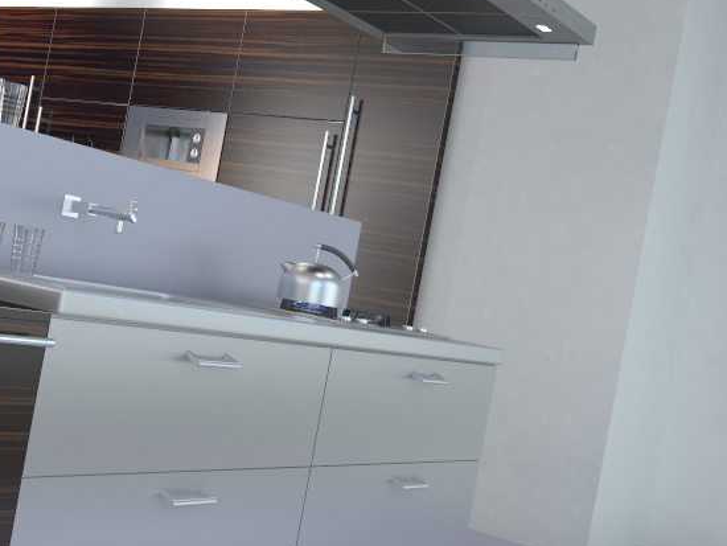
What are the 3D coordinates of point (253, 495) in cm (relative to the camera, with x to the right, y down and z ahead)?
(-30, 61, 320)

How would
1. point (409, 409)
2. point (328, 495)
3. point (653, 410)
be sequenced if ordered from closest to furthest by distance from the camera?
1. point (328, 495)
2. point (409, 409)
3. point (653, 410)

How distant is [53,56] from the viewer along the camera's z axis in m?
7.52

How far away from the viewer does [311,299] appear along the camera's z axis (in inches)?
150

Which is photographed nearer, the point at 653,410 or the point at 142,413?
the point at 142,413

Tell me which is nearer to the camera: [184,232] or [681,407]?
[184,232]

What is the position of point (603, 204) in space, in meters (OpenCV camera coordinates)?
(1.10, -0.32, 5.48)

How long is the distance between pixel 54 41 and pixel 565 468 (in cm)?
432

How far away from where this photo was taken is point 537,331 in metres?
5.58

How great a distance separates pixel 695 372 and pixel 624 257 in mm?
993

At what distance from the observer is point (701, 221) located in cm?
599

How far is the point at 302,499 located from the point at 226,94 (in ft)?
12.3

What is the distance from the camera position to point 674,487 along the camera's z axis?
6018 mm

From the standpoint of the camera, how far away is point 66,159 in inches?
134

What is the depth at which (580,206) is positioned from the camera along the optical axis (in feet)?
18.2

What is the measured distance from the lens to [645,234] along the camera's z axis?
536cm

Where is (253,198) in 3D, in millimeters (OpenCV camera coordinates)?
(-391, -262, 4137)

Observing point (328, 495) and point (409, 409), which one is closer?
point (328, 495)

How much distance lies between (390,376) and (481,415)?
701 millimetres

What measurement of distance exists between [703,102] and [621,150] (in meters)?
0.60

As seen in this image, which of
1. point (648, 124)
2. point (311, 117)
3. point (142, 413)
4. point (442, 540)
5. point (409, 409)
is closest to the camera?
point (142, 413)

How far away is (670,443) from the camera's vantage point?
19.9 feet

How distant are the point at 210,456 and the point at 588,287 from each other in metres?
2.86
